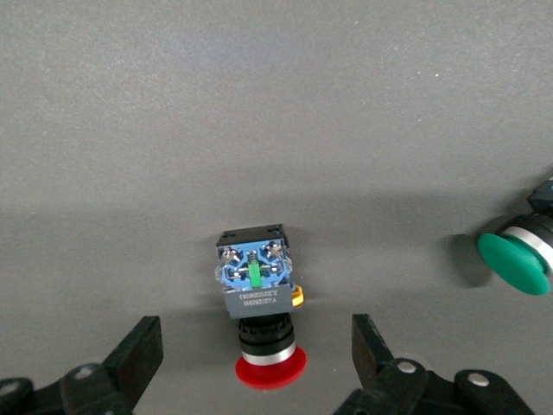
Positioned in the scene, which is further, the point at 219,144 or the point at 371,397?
the point at 219,144

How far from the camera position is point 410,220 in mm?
189

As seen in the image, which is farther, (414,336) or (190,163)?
(414,336)

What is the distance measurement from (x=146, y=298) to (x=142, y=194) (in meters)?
0.061

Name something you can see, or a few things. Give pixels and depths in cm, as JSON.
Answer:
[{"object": "red button", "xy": [258, 303], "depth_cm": 16.6}]

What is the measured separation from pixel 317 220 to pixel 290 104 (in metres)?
0.064

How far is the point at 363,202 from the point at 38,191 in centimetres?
17.7

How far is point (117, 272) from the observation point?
190 mm

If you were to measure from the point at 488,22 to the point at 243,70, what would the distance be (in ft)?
0.416

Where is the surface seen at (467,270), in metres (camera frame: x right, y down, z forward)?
(0.111, 0.035, 0.196)

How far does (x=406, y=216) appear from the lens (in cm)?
18.8

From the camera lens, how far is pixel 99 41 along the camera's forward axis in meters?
0.164

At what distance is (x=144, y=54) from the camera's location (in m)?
0.166

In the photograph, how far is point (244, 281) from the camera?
0.540 ft

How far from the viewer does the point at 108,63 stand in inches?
6.56

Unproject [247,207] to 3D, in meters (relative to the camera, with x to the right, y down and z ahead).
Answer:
(-0.017, -0.002, 0.185)

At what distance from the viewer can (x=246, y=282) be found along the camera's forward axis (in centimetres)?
16.5
